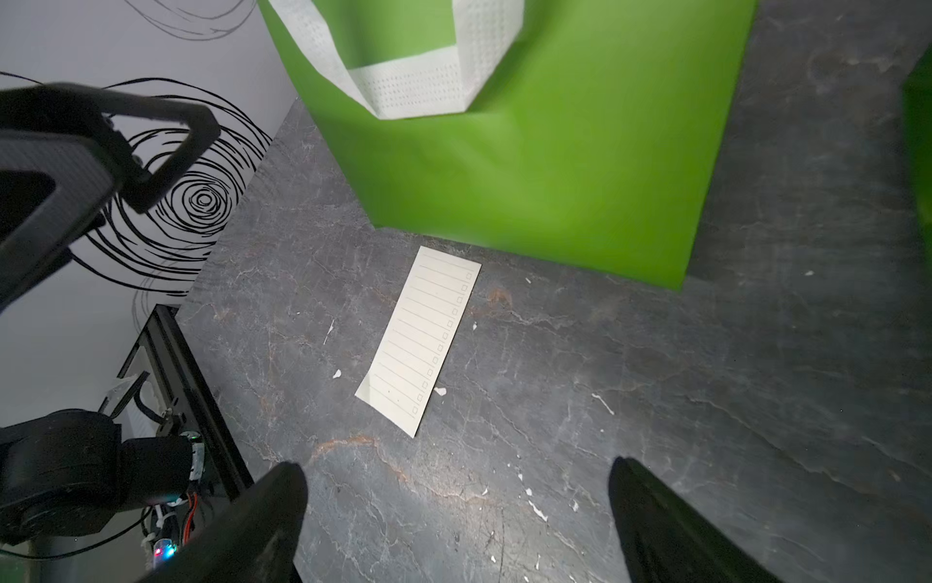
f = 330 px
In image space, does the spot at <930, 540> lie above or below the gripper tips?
below
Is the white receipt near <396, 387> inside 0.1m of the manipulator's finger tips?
no
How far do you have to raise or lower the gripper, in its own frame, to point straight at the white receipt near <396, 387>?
down: 0.104m
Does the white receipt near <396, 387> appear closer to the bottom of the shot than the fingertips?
no
